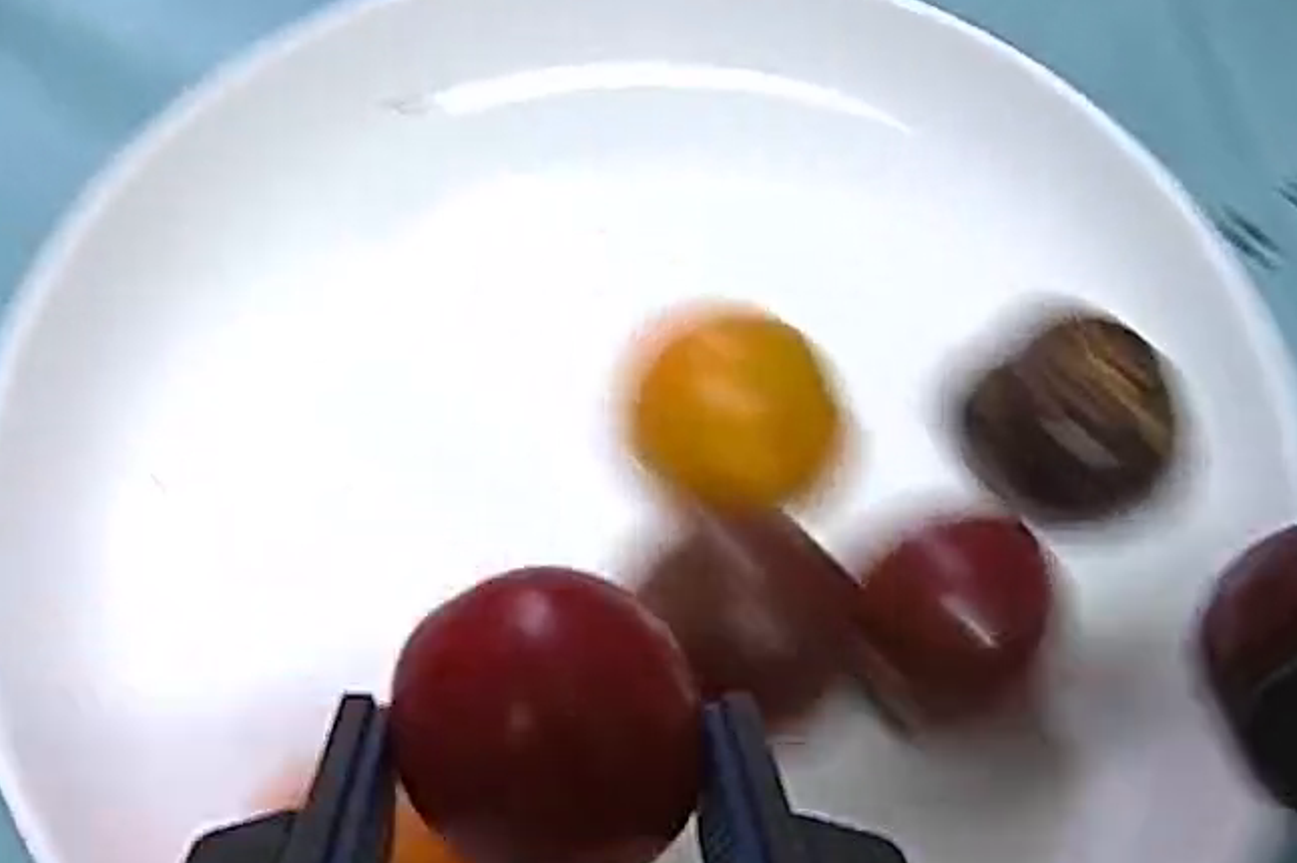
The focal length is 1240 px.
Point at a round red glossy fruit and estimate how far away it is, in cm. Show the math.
Location: (549, 719)
Endpoints: (392, 727), (699, 727)
Size in pixels = 699 - 392 = 307 px
Physical size: about 2.9 cm
Depth = focal length * physical size / size in pixels = 1240 * 2.9 / 307 = 11.7 cm
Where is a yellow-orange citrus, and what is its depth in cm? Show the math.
Location: (731, 402)
Endpoints: (623, 427), (839, 393)
Size in pixels = sqrt((839 - 623)^2 + (427 - 393)^2) = 219 px
Physical size: about 3.9 cm
Depth = focal length * physical size / size in pixels = 1240 * 3.9 / 219 = 22.1 cm
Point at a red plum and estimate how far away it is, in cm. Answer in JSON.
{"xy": [956, 611], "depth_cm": 18.9}
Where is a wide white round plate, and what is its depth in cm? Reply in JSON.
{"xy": [340, 259], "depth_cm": 26.5}
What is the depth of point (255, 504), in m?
0.239
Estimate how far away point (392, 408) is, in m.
0.249
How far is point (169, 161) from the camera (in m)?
0.251
